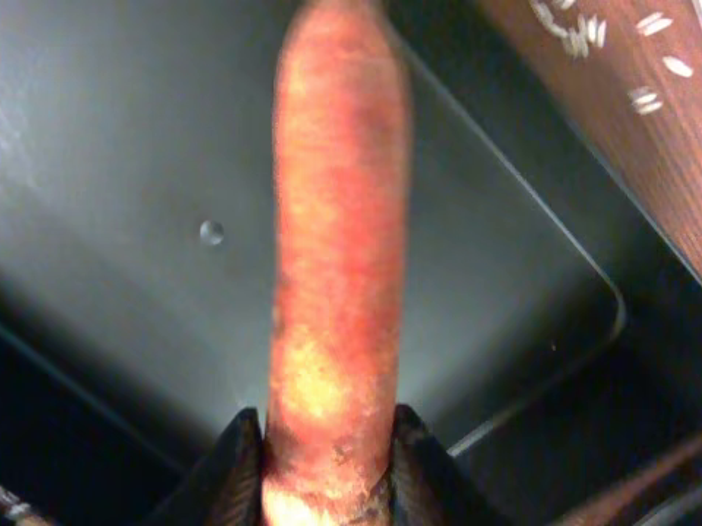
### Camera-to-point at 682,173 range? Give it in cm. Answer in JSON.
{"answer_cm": 15.1}

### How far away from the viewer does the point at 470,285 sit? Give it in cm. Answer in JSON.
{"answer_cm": 16.3}

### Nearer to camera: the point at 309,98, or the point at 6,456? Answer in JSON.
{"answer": "point at 309,98"}

